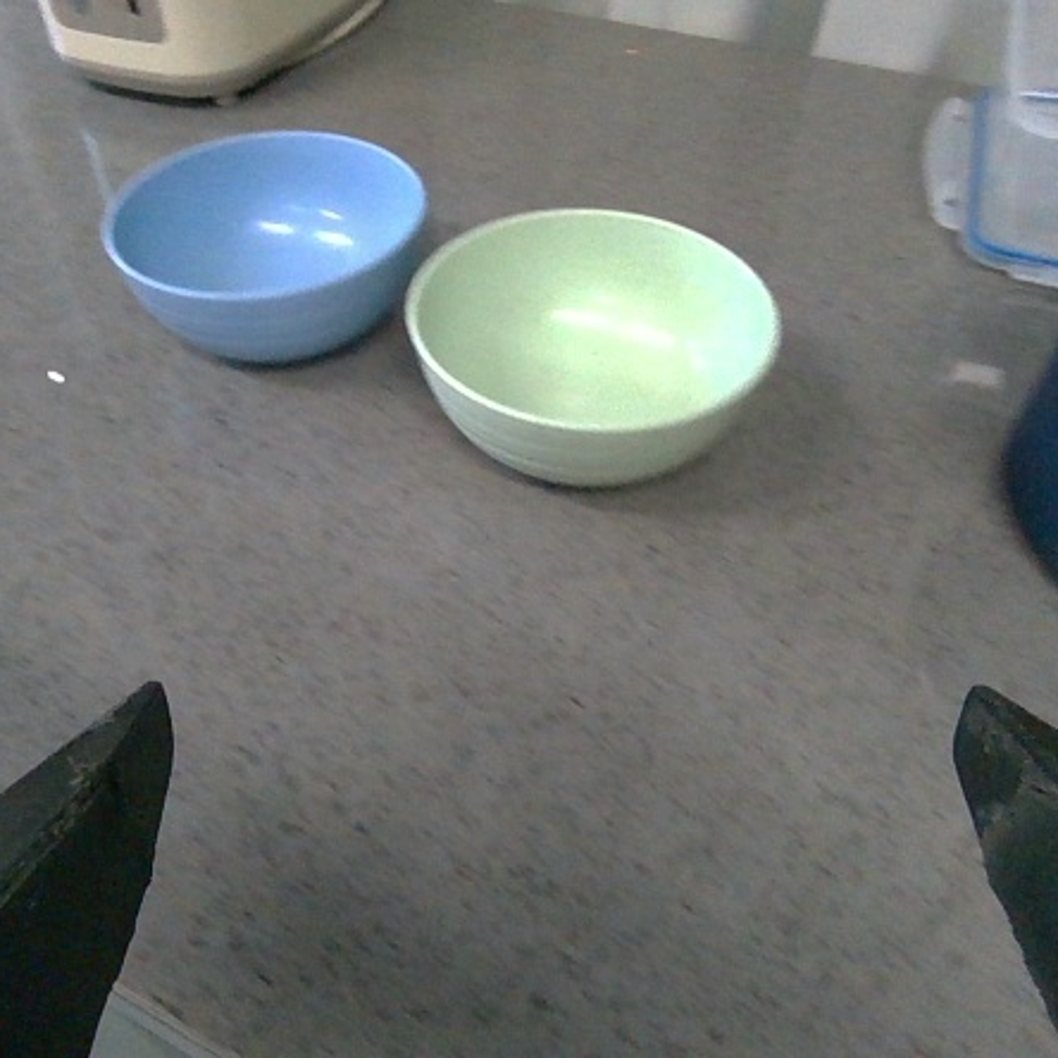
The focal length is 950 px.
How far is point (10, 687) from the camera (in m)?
0.303
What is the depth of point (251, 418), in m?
0.387
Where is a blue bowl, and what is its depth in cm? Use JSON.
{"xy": [268, 246], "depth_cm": 45.1}
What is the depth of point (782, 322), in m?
0.424
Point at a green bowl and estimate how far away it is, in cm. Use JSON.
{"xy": [592, 344], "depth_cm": 40.0}
